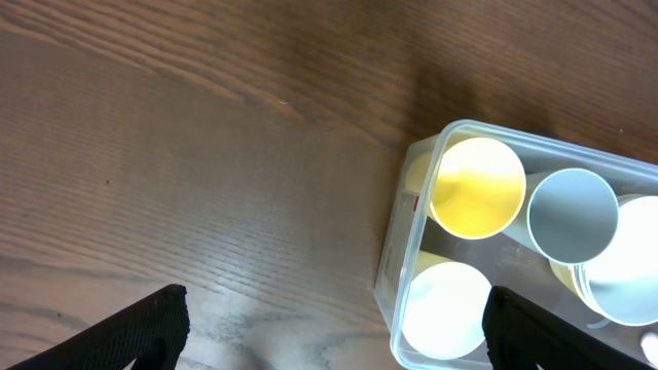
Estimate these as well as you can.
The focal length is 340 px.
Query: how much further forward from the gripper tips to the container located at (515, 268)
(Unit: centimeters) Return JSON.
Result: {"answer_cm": 20.9}
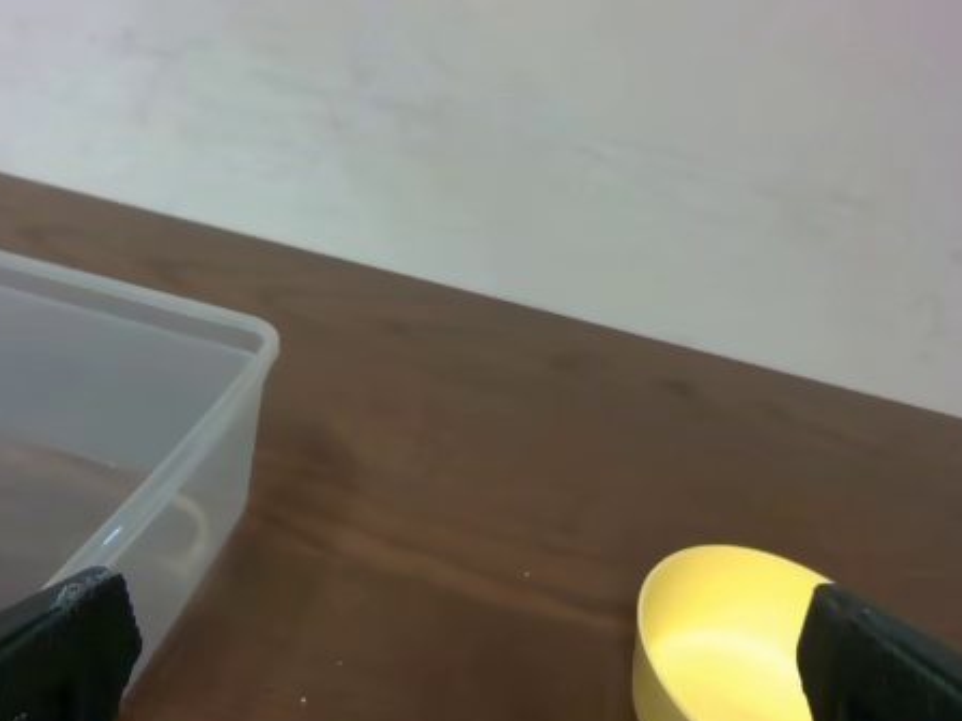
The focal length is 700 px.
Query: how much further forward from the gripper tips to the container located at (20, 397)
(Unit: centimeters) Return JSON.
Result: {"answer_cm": 23.0}
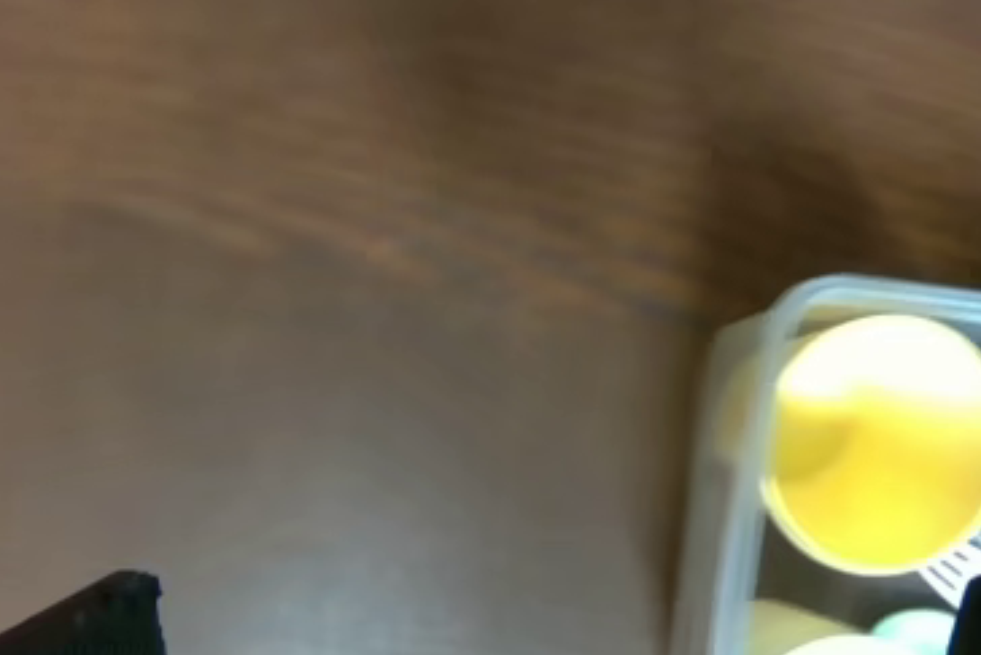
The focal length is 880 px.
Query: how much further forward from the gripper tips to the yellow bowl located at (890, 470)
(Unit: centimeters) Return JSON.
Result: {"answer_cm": 17.2}
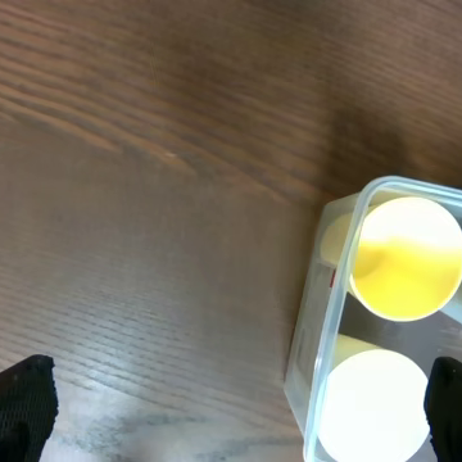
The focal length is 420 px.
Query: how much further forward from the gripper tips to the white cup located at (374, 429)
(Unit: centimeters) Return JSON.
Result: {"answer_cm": 10.3}
